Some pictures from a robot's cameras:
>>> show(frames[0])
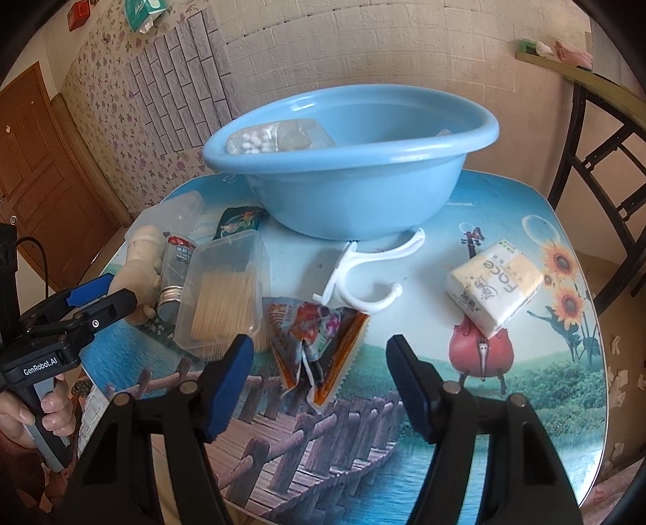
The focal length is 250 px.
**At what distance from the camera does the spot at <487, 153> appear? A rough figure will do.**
56 cm

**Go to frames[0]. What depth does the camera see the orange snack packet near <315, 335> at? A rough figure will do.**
11 cm

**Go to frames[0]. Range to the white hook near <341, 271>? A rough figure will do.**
16 cm

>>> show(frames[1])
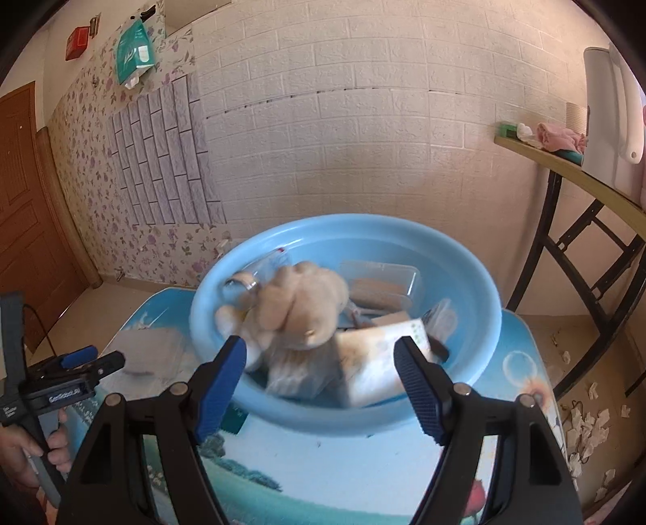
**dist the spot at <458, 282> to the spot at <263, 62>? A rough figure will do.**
73 cm

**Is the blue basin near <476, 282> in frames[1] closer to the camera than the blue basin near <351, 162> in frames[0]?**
no

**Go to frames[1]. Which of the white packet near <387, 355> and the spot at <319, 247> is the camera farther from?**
the spot at <319, 247>

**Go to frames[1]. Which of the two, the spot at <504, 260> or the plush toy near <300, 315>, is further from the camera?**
the spot at <504, 260>

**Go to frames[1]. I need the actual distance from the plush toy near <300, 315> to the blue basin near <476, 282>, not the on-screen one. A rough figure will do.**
15 cm

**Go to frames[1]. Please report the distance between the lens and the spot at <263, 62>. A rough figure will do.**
50 cm

